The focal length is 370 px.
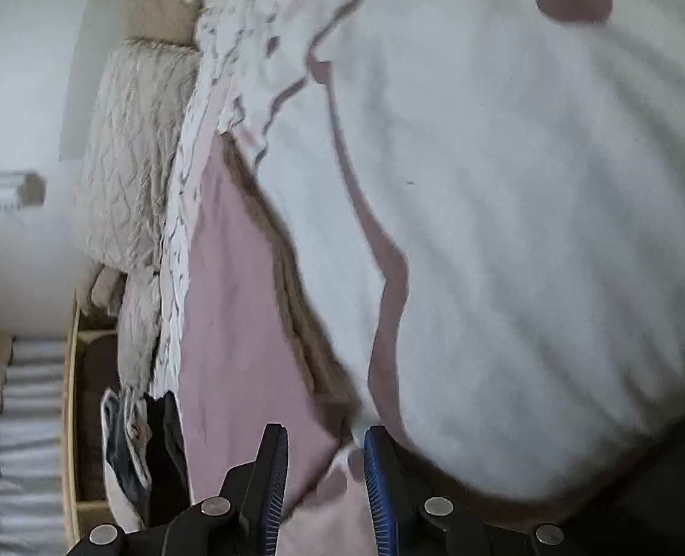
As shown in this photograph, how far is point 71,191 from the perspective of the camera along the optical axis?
115.1 cm

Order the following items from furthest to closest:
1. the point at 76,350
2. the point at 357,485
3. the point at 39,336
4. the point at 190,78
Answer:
1. the point at 39,336
2. the point at 76,350
3. the point at 190,78
4. the point at 357,485

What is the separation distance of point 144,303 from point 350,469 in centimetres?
93.1

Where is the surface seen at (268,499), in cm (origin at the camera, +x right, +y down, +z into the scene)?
(-1.7, 5.2, 7.6)

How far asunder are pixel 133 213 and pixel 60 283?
0.78 m

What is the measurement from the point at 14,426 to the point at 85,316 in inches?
21.96

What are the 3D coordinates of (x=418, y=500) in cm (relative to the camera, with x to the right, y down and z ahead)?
(1.8, 5.0, 7.4)

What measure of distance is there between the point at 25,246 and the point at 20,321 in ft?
1.35

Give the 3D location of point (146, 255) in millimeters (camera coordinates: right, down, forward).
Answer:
(-558, -81, 973)

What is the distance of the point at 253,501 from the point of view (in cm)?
7.4

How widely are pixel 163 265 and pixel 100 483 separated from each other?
635mm

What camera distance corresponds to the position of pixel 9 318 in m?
1.23

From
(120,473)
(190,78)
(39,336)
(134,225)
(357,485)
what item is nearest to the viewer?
(357,485)

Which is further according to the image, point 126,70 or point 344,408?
point 126,70

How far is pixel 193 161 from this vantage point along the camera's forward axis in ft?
1.56

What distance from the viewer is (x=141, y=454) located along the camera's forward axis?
53.2 centimetres

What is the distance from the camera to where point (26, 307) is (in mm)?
1262

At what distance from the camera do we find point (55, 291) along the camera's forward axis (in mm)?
1312

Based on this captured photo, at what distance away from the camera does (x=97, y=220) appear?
95.2 centimetres

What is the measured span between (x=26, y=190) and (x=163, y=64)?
2.561 ft

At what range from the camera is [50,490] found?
842 millimetres

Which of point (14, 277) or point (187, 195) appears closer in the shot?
point (187, 195)

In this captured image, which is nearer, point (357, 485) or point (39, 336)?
point (357, 485)
